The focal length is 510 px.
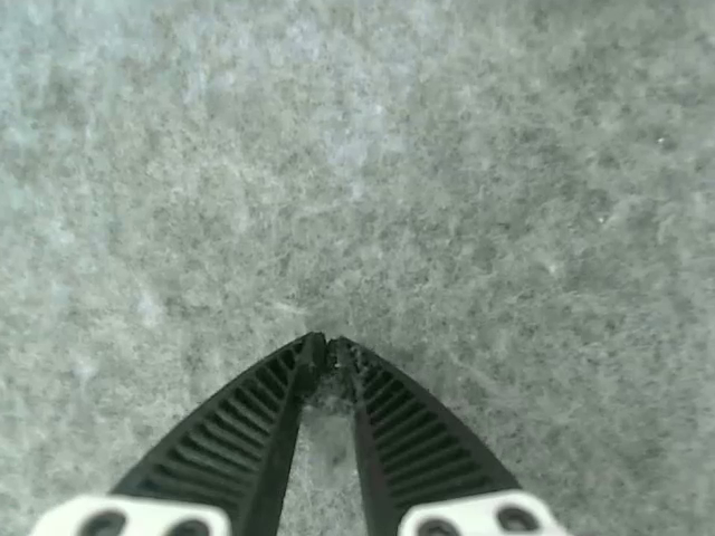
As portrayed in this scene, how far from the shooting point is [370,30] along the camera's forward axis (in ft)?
0.463

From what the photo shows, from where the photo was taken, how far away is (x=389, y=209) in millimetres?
142

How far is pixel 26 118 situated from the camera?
15.1 centimetres

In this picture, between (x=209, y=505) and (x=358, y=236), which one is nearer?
(x=209, y=505)

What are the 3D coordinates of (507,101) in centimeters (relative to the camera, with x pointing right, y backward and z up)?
(4.2, -13.8, 4.4)

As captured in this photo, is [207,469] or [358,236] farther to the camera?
[358,236]

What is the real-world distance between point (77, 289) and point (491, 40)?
0.452 feet

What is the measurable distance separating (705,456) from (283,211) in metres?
0.133

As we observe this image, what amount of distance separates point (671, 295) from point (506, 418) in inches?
2.15

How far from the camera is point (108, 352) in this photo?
151mm

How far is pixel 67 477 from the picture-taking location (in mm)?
153

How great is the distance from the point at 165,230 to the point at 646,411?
0.468ft

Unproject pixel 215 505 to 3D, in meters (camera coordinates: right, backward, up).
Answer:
(-0.022, -0.080, -0.038)

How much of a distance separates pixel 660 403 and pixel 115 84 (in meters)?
0.177

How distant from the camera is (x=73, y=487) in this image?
0.153 meters

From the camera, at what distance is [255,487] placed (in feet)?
0.278

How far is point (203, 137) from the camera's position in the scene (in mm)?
147

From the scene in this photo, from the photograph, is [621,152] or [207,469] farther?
[621,152]

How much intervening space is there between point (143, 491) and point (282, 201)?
8.5 centimetres

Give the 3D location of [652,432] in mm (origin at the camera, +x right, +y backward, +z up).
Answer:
(81, -137, -46)

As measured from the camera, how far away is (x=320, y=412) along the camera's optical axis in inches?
5.75
